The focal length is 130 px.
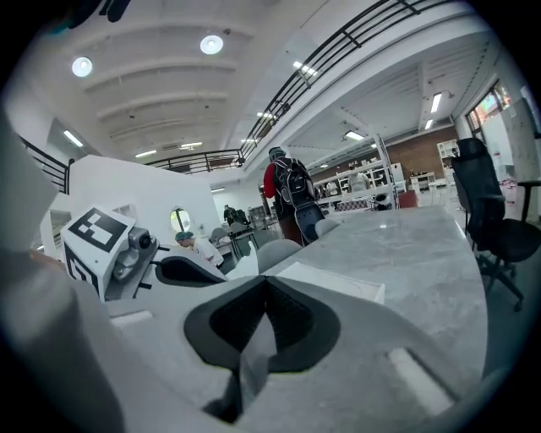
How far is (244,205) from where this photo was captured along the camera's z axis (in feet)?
17.128

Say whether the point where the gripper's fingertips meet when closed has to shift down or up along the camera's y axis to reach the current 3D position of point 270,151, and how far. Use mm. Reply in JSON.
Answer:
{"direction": "up", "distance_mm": 829}

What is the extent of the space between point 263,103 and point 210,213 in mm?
4269

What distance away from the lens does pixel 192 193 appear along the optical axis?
290.0 centimetres

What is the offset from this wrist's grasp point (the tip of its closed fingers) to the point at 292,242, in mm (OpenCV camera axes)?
(138, 110, 615)

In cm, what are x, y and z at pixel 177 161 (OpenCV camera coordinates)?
(-340.3, -194.7, 398.4)

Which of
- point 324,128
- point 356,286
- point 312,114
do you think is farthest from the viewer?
point 324,128

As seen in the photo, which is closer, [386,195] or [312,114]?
[386,195]

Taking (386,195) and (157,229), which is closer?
(386,195)

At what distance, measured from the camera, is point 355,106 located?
6.824ft

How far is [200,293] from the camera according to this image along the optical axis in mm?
66

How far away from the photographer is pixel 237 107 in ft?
12.845

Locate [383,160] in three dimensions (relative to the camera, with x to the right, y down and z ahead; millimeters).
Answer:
(1695, -801, 1443)

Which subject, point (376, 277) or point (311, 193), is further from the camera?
point (311, 193)

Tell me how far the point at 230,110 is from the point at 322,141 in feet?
12.530

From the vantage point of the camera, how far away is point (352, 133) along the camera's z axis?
2.801m

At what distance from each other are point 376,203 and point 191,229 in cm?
376.6

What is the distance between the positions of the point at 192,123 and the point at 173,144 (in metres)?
1.425

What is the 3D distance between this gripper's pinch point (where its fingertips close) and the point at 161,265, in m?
0.123

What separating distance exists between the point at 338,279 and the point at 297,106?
3.035 metres

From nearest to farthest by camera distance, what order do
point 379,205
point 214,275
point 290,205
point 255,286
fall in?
1. point 255,286
2. point 214,275
3. point 290,205
4. point 379,205

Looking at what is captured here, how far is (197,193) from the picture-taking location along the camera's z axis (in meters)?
2.977

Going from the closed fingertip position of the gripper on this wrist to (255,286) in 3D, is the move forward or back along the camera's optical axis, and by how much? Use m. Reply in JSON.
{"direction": "back", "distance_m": 0.020}

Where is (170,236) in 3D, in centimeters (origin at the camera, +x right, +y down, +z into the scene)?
(-220.6, 49.7, 241.8)

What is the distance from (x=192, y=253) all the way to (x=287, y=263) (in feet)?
1.509

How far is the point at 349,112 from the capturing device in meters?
2.303

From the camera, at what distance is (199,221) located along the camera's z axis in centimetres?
284.5
